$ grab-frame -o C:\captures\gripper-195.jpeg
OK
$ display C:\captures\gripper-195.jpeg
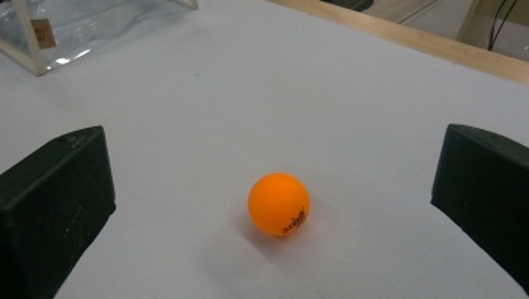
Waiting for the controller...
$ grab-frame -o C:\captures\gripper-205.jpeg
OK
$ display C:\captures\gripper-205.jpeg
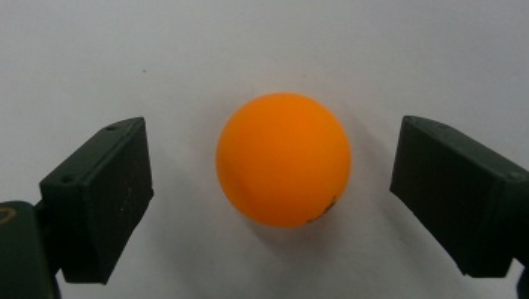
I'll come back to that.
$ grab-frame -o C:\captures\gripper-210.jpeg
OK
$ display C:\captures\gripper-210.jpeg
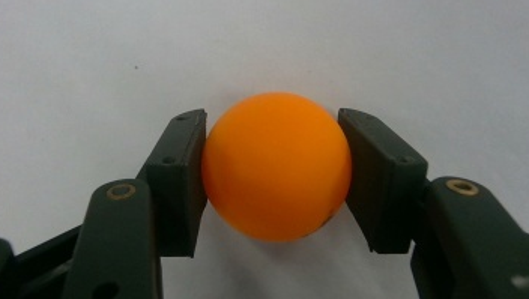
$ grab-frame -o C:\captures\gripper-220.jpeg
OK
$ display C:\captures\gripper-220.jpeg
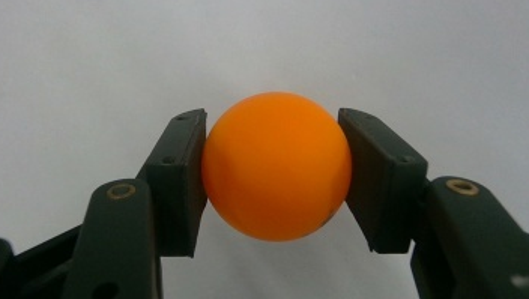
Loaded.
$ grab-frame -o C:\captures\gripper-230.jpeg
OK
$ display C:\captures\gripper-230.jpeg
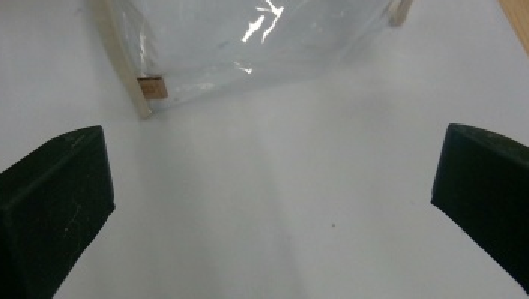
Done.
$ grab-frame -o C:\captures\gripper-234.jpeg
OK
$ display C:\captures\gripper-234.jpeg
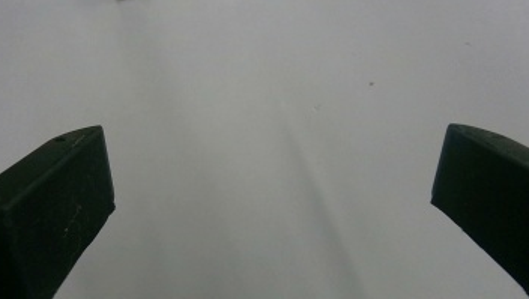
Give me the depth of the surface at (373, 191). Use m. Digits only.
0.192
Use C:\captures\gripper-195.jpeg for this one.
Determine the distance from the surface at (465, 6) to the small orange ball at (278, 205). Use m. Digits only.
2.594
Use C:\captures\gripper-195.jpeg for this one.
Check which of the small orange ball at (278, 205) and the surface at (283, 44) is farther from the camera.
surface at (283, 44)
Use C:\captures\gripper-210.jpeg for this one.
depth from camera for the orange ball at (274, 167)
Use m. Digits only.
0.084
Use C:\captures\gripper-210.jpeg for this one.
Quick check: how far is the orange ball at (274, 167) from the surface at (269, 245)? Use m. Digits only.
0.040
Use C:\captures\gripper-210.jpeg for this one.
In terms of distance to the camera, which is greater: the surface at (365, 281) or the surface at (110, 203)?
surface at (365, 281)
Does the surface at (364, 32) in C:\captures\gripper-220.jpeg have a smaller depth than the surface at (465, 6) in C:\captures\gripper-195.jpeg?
yes
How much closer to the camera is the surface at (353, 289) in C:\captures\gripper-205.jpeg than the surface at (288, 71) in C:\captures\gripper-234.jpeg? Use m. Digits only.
0.092
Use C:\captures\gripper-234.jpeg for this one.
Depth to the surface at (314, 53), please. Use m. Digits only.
0.209
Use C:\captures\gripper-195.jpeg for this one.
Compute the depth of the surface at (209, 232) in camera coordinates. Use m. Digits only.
0.218
